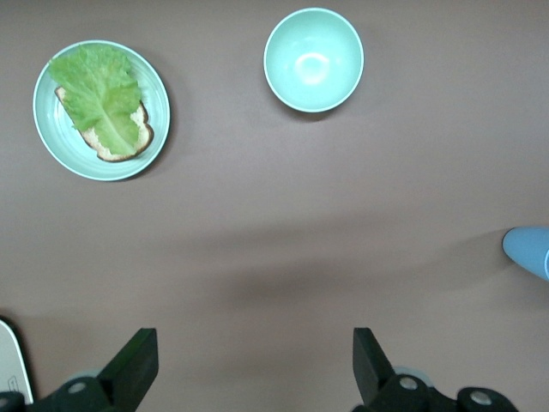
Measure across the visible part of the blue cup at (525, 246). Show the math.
Actual size ≈ 6.6 cm
Opposite edges: (525, 227), (525, 269)
Size in the image = 269 − 227 = 42 px
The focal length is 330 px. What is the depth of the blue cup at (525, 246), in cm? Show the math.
Distance = focal length × actual size ÷ size in the image = 330 × 6.6 ÷ 42 = 51.9 cm
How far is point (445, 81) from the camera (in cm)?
50.3
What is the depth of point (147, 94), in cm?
49.8
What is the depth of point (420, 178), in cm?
52.3
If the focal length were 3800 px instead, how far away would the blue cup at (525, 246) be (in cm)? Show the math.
Distance = focal length × actual size ÷ size in the image = 3800 × 6.6 ÷ 42 = 597.1 cm
